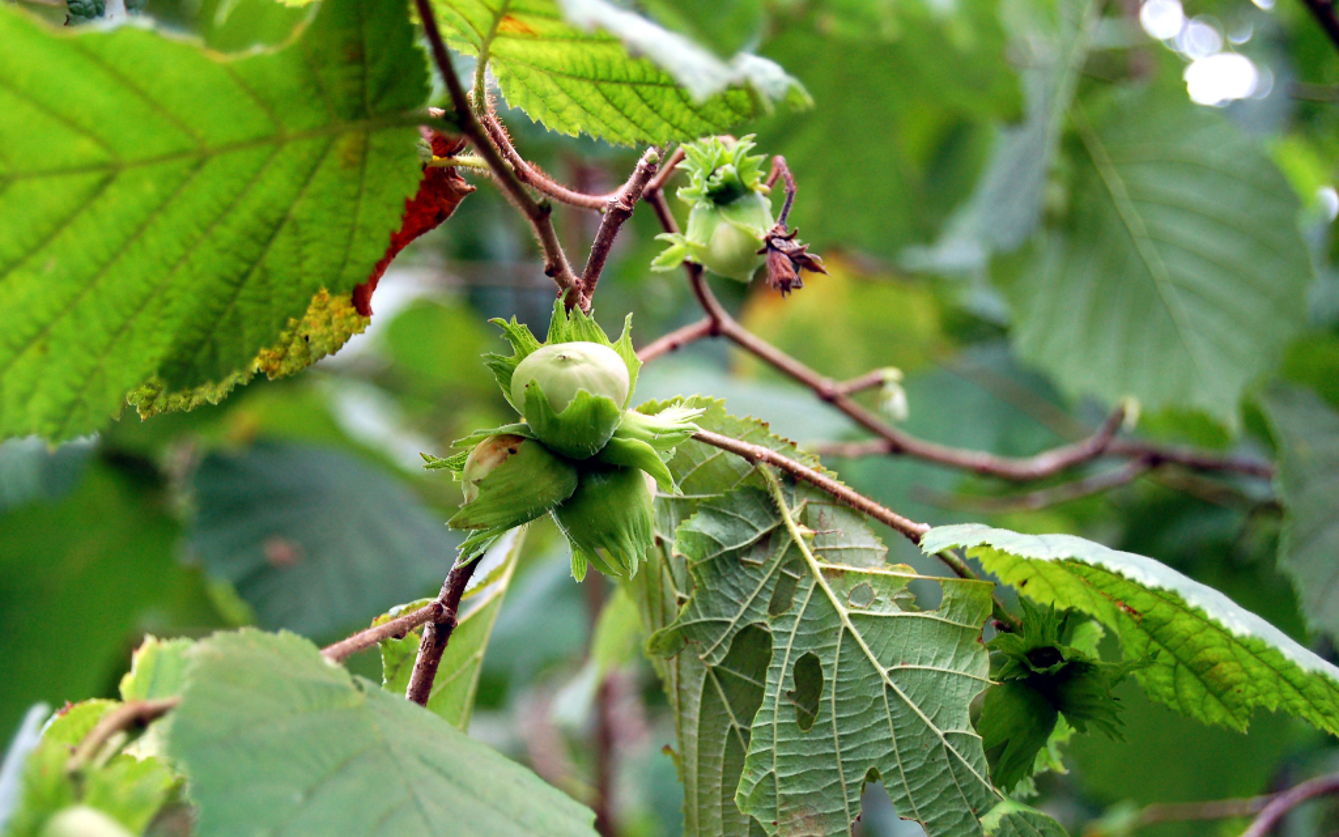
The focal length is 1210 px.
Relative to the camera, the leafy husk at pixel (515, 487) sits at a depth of 18.0 cm.
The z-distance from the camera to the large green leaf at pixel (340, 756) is 16.0 cm.
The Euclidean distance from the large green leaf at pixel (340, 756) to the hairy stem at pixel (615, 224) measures 9.2 cm.
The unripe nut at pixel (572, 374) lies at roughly 18.0 cm from the camera.
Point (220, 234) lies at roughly 17.9 cm from the camera.
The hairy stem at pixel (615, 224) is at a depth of 19.9 cm.
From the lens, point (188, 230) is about 17.7 cm away.
